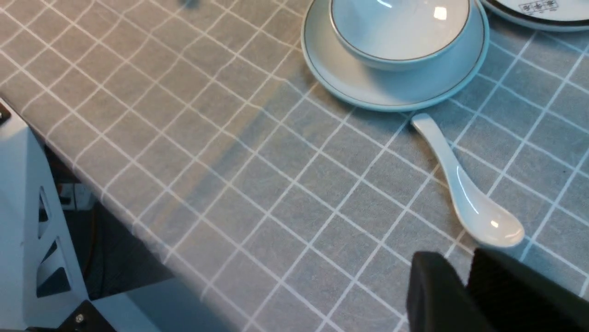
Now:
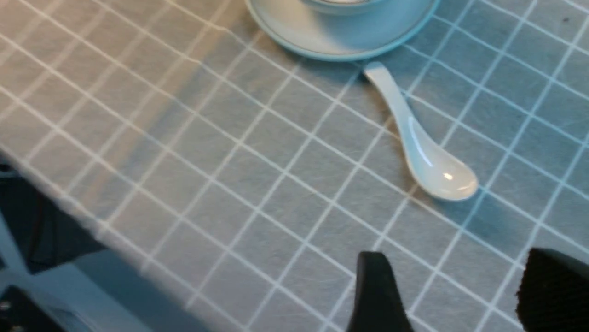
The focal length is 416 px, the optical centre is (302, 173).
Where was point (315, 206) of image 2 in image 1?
[364, 245]
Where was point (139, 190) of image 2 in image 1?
[203, 220]
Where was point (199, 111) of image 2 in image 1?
[258, 151]
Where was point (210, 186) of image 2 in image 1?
[265, 220]
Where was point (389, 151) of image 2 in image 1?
[436, 197]
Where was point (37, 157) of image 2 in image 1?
[114, 185]
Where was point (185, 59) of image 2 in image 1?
[248, 105]
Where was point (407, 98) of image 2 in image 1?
[453, 149]
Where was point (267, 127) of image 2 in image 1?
[320, 169]
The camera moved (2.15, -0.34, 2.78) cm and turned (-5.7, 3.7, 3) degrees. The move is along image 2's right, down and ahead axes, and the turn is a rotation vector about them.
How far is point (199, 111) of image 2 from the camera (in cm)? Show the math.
Match in image 1: (258, 151)
Lens distortion: small
With the camera's turn undone = (258, 151) rotated by (5.7, -3.7, -3) degrees = (228, 112)
Disparity in x = 228 − 199 = 29 px
Pixels from centre = 228 − 302 = -74 px
Depth = (focal length × move right − pixels from centre × move ahead) / disparity = (416 × 2.15 − (-74) × 2.78) / 29 = (894.4 − (-205.72)) / 29 = 1100.12 / 29 = 37.9 cm
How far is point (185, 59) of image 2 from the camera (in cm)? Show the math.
Match in image 1: (248, 105)
Lens distortion: small
With the camera's turn undone = (248, 105) rotated by (5.7, -3.7, -3) degrees = (214, 64)
Disparity in x = 214 − 185 = 29 px
Pixels from centre = 214 − 302 = -88 px
Depth = (focal length × move right − pixels from centre × move ahead) / disparity = (416 × 2.15 − (-88) × 2.78) / 29 = (894.4 − (-244.64)) / 29 = 1139.04 / 29 = 39.3 cm
